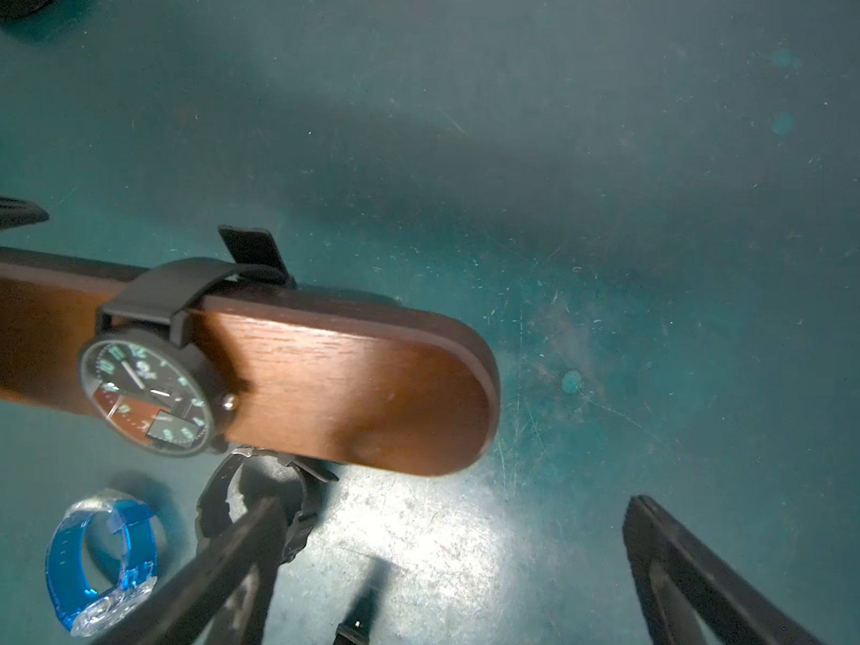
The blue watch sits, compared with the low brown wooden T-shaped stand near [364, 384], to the left in the photo.
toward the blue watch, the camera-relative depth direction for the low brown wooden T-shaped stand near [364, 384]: farther
